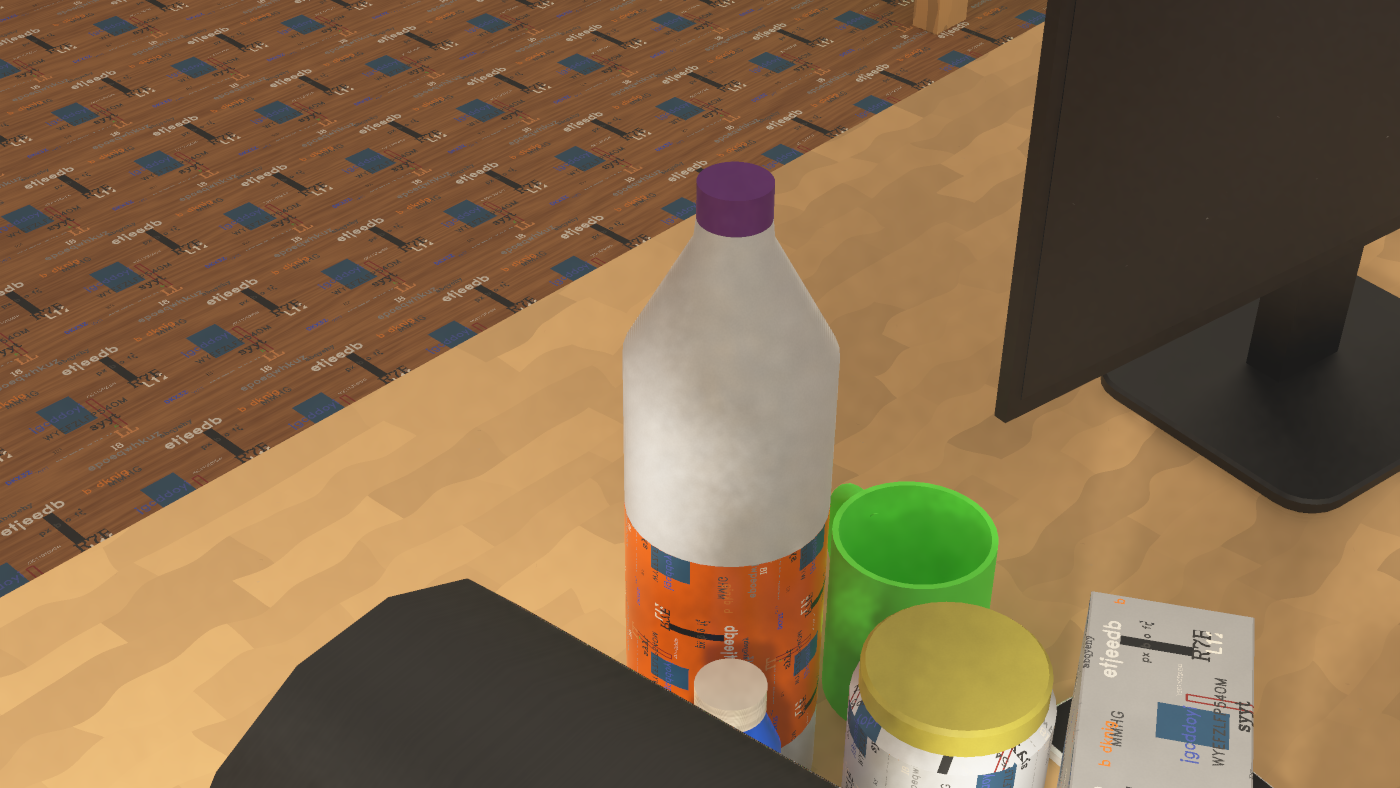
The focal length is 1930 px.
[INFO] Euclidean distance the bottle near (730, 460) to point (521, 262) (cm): 183
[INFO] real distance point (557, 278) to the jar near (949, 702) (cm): 180
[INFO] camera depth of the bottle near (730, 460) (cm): 76
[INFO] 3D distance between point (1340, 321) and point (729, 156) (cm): 170
